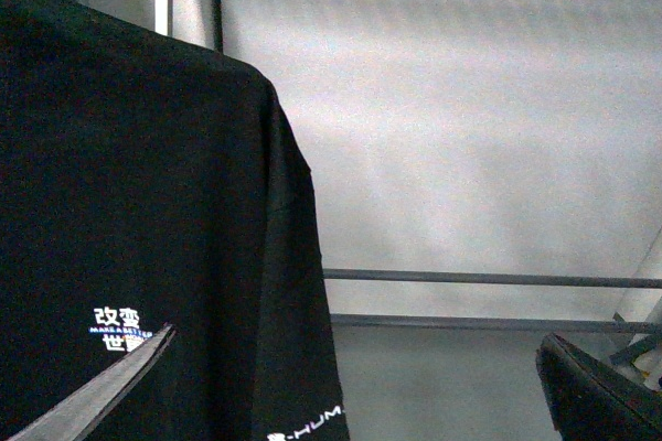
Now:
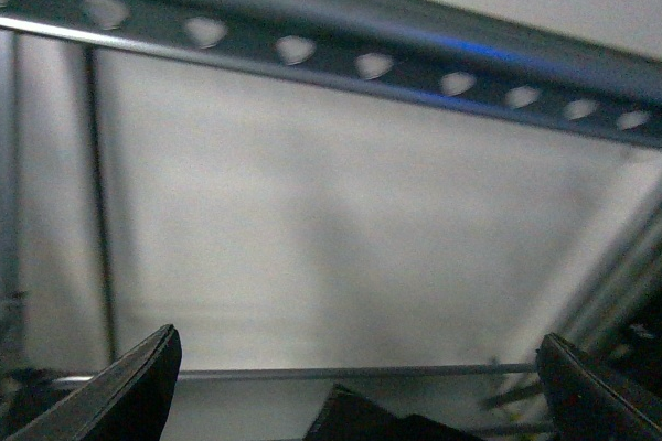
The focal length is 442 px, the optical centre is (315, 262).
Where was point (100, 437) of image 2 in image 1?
on the gripper
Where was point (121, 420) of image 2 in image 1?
on the gripper
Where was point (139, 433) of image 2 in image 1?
on the gripper
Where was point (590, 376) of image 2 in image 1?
on the gripper
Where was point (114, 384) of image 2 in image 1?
on the gripper
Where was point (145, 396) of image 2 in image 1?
on the gripper
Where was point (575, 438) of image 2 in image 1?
on the gripper
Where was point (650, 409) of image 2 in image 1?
on the gripper
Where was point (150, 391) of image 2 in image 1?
on the gripper
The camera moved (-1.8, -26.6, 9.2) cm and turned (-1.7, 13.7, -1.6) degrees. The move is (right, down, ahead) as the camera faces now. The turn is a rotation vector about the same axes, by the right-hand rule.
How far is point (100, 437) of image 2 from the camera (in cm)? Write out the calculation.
Same point in image 1: it moves with the camera, so can't triangulate
Depth ≈ 6.8 cm
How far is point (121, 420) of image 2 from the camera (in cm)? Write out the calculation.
Same point in image 1: it moves with the camera, so can't triangulate
Depth ≈ 7.4 cm
